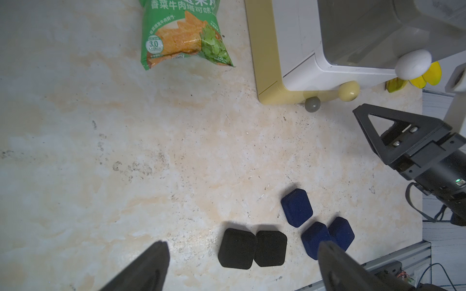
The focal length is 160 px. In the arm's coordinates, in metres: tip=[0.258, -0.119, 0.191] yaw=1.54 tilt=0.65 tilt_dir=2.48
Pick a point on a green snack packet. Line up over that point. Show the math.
Green snack packet: pixel (180, 24)
Where the gripper would land: (191, 192)
Offset right in the picture ≈ -0.024 m
Offset up in the picture ≈ 0.209 m
Picture right, in the arm's axes = (cos(yaw), sin(yaw)) = (cos(1.54), sin(1.54)) = (0.031, 1.000)
Picture up, in the arm's axes = (-sin(yaw), cos(yaw)) = (-1.000, 0.031)
Move = offset right × picture right + offset up × picture up = -0.024 × (0.031, 1.000) + 0.209 × (-1.000, 0.031) = (-0.210, -0.018) m
Goal = tip + move = (0.258, -0.119) + (-0.210, -0.018) = (0.048, -0.137) m
Distance to move = √((-0.210)² + (-0.018)²) = 0.211 m
Already lined up (within 0.02 m)? 0.211 ≥ 0.02, so no
